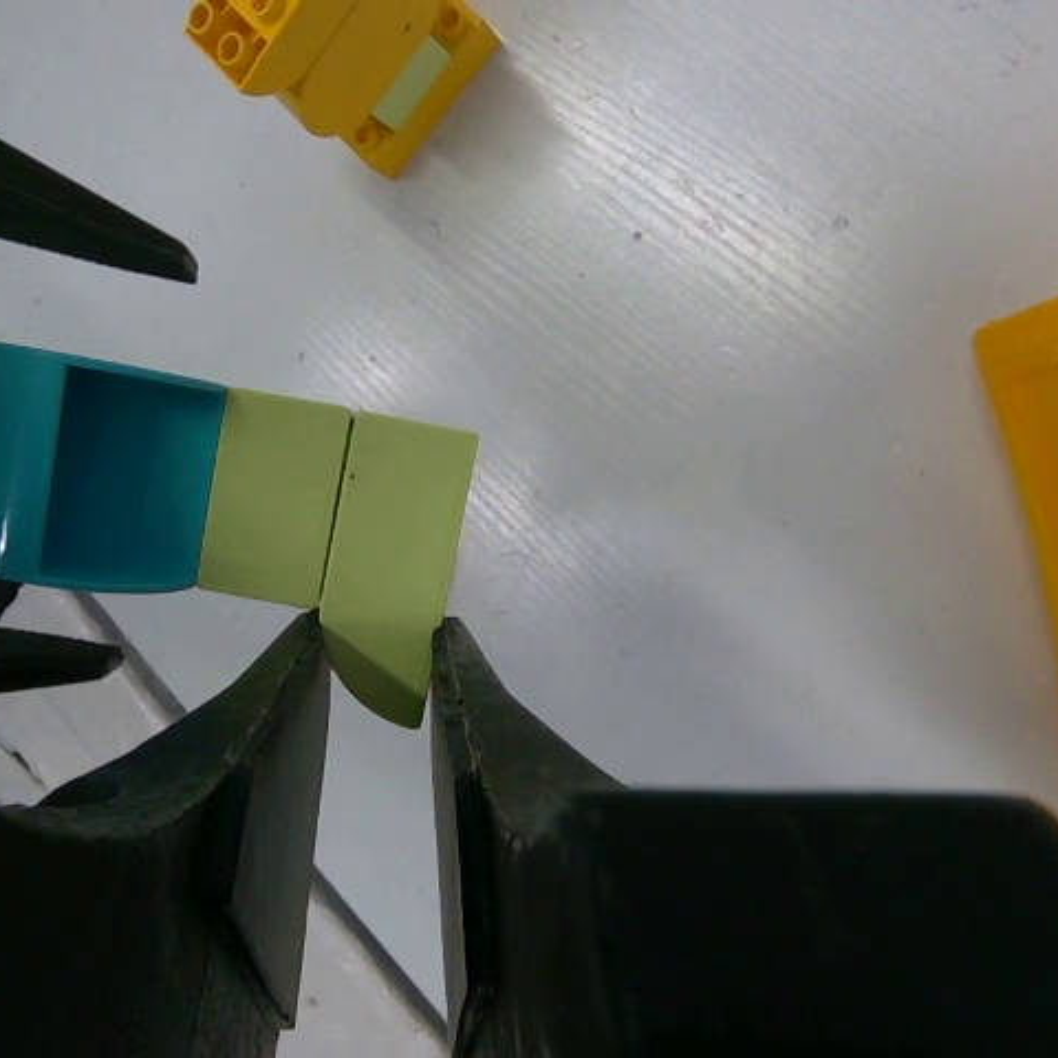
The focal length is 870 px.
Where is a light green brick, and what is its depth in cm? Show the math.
Position in the image: (285, 441)
Edge pixels: (255, 598), (291, 399)
Size in pixels = √((291 − 255)² + (598 − 399)²) = 202 px
True size ≈ 3.1 cm
Distance from the camera = focal length × true size ÷ size in pixels = 870 × 3.1 ÷ 202 = 13.4 cm
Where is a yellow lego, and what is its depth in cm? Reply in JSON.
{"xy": [366, 71], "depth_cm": 27.9}
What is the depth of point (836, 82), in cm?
26.4
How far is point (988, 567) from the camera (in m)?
0.256
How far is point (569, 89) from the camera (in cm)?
30.2
